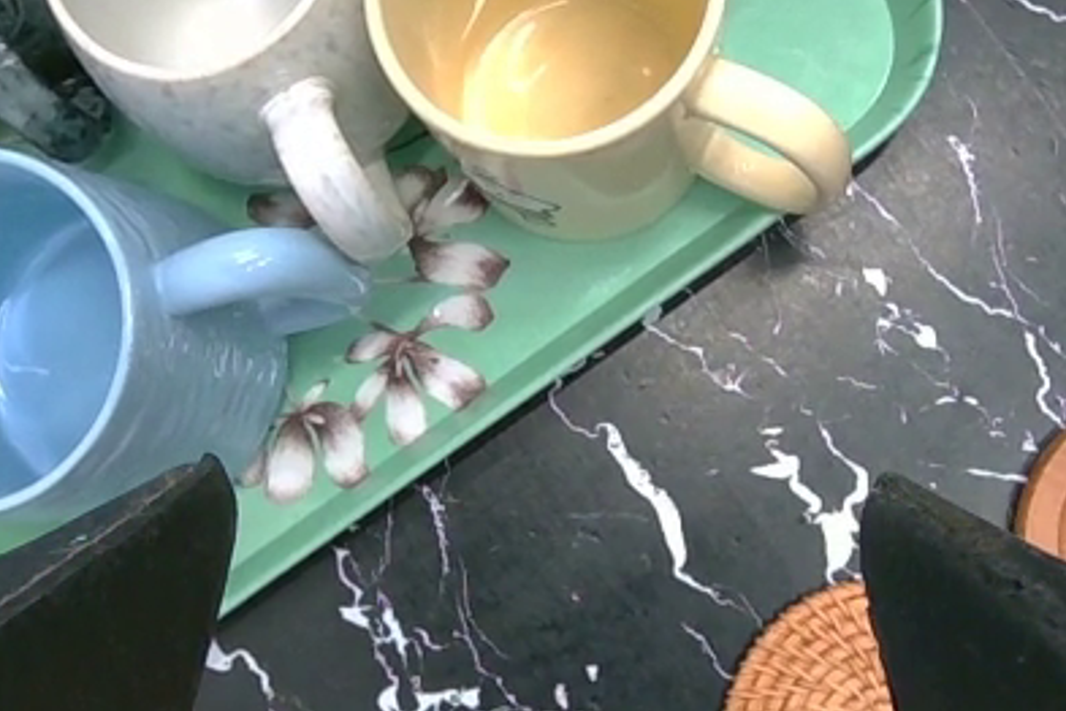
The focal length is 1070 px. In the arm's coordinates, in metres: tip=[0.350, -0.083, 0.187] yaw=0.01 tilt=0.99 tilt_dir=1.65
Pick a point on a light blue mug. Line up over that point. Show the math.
Light blue mug: pixel (33, 332)
Spot straight below the gripper: (614, 493)
Error right in the picture ≈ -0.182 m
Error up in the picture ≈ 0.050 m
Picture right, in the arm's axes = (cos(yaw), sin(yaw)) = (cos(0.01), sin(0.01)) = (1.000, 0.010)
Picture up, in the arm's axes = (-sin(yaw), cos(yaw)) = (-0.010, 1.000)
Move = error right × picture right + error up × picture up = -0.182 × (1.000, 0.010) + 0.050 × (-0.010, 1.000) = (-0.182, 0.048) m
Target = tip + move = (0.350, -0.083) + (-0.182, 0.048) = (0.168, -0.035) m
Distance to move = √((-0.182)² + 0.048²) = 0.188 m
Lined up already (within 0.02 m)? 0.188 ≥ 0.02, so no
